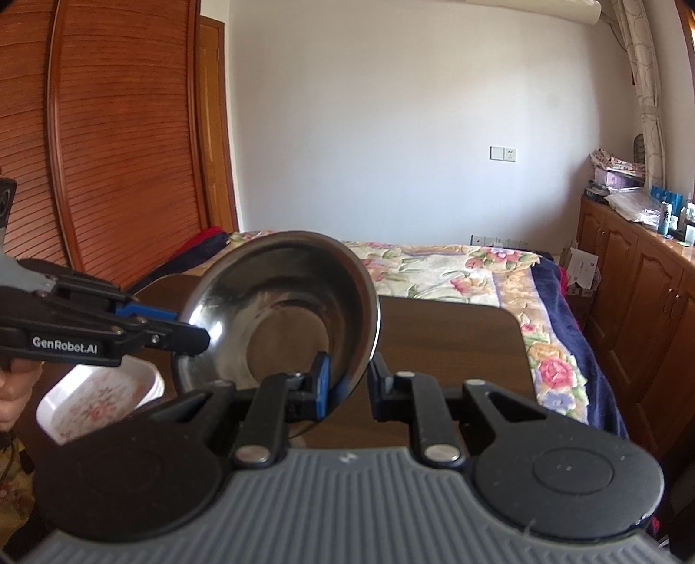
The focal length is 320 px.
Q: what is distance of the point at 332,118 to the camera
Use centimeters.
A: That's 193.2 cm.
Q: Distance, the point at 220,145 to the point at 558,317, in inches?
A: I'd say 92.0 in.
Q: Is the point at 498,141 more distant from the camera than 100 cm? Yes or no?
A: Yes.
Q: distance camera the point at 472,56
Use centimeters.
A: I'd estimate 150.6 cm.
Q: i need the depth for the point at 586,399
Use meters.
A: I'd estimate 0.558 m.
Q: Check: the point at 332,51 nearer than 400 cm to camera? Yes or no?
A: Yes.
